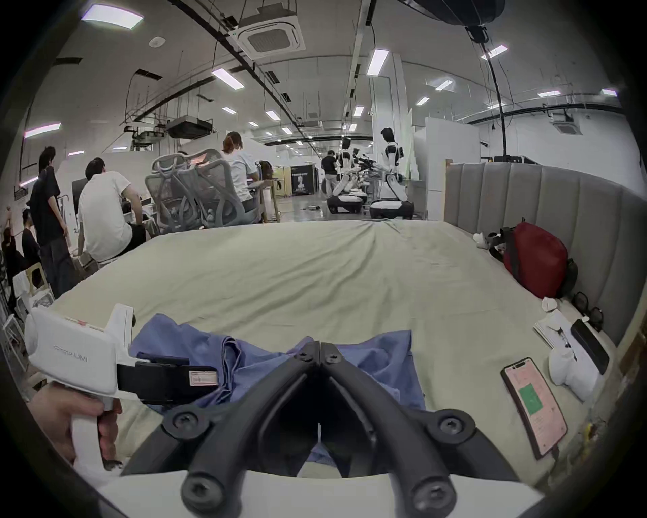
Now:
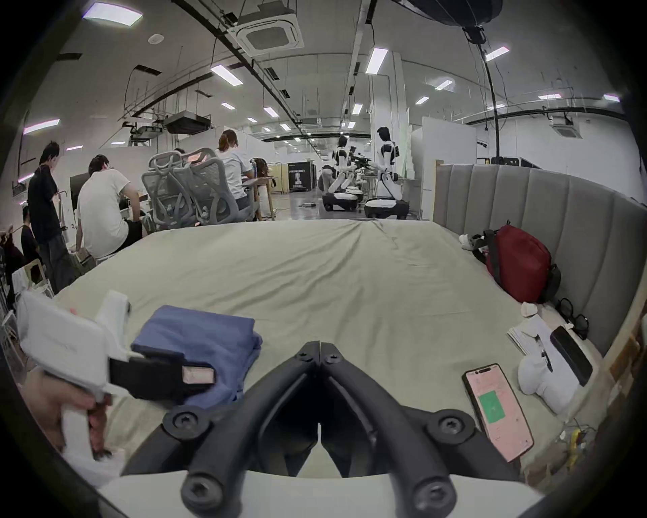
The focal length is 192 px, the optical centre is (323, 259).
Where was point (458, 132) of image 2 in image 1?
[461, 131]
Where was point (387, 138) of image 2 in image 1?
[391, 139]
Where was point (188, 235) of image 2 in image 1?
[194, 238]
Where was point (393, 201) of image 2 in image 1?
[399, 203]
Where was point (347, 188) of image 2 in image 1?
[351, 190]
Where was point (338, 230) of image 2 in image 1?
[353, 230]
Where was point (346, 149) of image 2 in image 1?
[349, 151]
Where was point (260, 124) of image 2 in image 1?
[262, 128]
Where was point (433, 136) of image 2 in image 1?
[437, 137]
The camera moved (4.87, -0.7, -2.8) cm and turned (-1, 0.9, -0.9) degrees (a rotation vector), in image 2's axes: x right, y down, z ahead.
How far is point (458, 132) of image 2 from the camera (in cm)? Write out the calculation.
In image 1: (461, 131)
Lens distortion: too large to triangulate
Estimated depth: about 210.3 cm
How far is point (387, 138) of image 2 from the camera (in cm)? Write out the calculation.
In image 1: (391, 139)
Lens distortion: too large to triangulate
Estimated depth: about 252.7 cm
